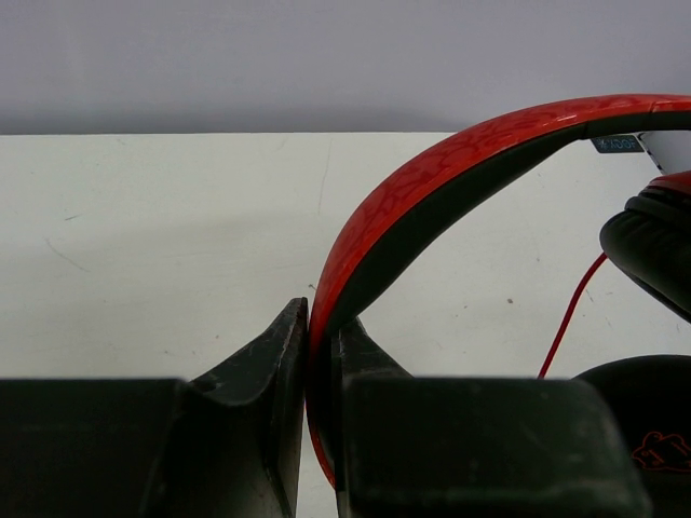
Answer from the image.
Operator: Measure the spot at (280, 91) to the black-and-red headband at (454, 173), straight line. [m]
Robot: 0.333
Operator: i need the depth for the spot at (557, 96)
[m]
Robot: 0.518
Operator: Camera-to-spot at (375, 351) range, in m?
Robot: 0.095
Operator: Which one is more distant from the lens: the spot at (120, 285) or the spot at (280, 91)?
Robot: spot at (280, 91)
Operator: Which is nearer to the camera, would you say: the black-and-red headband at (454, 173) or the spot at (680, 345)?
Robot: black-and-red headband at (454, 173)
